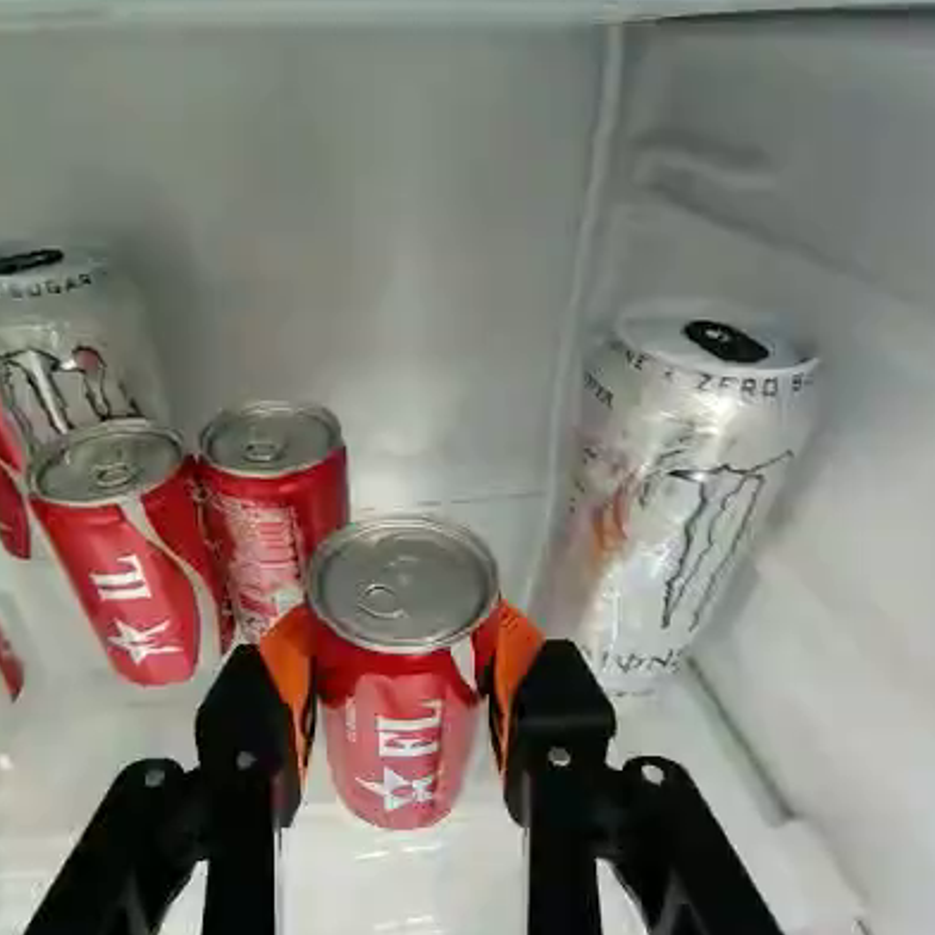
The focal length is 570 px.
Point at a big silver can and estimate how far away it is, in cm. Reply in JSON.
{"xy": [695, 418], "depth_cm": 15.2}
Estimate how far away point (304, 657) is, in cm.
14.1
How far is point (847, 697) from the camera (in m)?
0.180
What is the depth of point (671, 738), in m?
0.243
